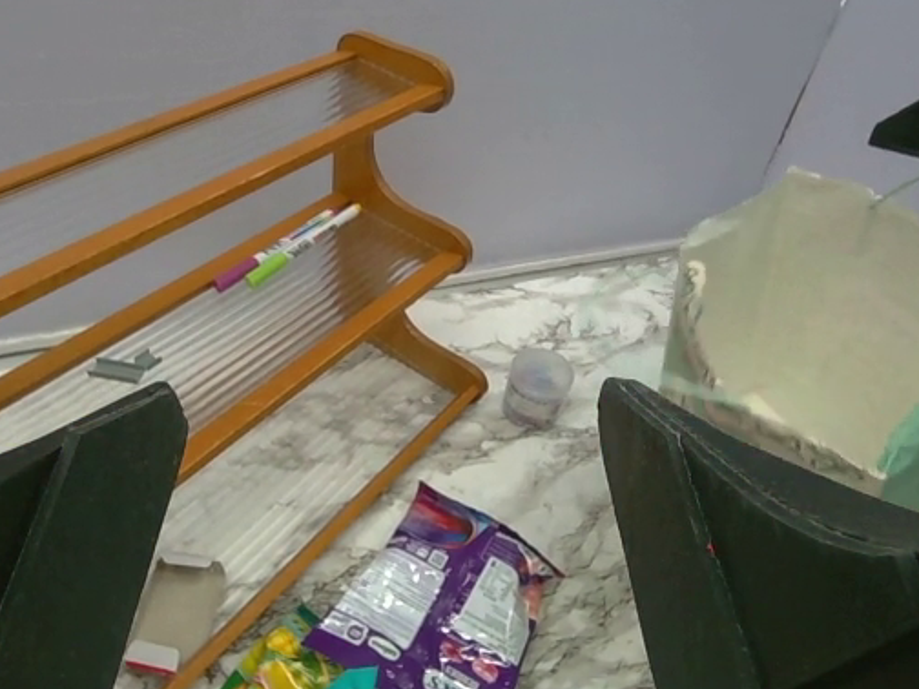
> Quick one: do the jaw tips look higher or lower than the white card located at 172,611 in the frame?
higher
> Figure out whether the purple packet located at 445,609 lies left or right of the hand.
right
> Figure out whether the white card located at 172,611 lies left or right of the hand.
left
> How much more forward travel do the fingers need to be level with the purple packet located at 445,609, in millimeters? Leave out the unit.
74
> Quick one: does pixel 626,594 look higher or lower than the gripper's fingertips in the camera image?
lower
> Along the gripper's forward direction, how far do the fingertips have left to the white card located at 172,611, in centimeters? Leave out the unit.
7.5
